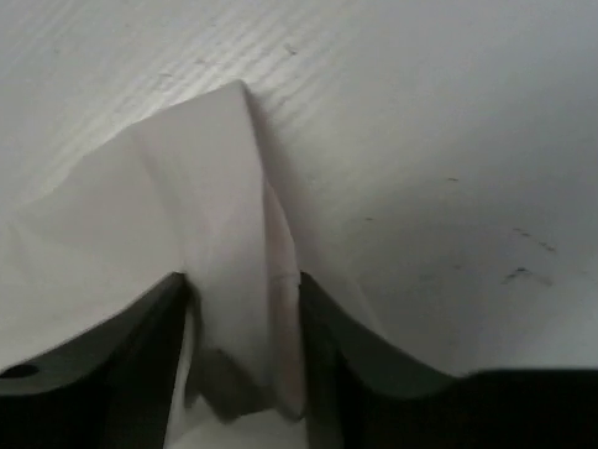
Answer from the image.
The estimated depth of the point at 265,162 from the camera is 15.7 cm.
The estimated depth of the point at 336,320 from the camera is 10.5 cm.
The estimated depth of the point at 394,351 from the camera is 9.0 cm.
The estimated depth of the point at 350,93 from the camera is 15.5 cm.
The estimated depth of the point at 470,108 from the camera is 15.4 cm.
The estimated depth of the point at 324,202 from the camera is 15.9 cm.
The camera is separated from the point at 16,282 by 16.4 cm.
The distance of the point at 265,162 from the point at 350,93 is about 3.5 cm.
